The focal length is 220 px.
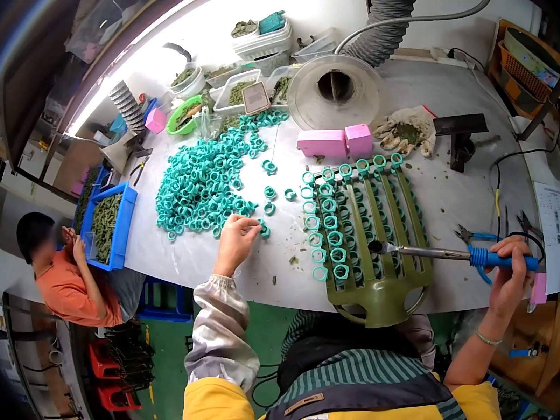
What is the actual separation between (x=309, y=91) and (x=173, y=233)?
1.865ft

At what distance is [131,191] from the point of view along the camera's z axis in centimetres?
76.5

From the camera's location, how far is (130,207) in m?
0.755

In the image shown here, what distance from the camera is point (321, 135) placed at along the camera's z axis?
46.6 centimetres

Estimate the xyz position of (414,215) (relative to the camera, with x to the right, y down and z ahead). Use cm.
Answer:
(25.6, 0.9, 35.6)

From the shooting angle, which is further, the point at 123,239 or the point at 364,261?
the point at 123,239

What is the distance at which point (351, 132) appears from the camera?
43.5 cm

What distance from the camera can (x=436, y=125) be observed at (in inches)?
14.88

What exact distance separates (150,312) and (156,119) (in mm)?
1140

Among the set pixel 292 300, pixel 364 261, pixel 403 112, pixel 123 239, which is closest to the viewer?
pixel 364 261

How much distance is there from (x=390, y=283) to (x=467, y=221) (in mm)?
236

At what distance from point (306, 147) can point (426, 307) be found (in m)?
0.443

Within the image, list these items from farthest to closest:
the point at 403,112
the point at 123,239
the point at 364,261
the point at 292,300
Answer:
the point at 123,239
the point at 403,112
the point at 292,300
the point at 364,261

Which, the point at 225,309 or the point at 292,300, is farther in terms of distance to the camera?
the point at 292,300

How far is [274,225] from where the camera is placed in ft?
1.660

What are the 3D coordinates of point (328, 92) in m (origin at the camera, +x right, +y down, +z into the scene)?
(0.132, -0.338, 0.537)

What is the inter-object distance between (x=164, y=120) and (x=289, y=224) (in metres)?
0.912

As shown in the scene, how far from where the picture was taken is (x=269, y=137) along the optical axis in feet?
2.020

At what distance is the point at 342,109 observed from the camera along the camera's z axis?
528 mm

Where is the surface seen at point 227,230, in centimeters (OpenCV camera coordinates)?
(-10.9, 4.2, 43.5)

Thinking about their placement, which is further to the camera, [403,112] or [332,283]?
[403,112]

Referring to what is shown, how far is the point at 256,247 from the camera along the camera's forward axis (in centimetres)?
50.2

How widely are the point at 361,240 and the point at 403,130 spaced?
1.032 feet
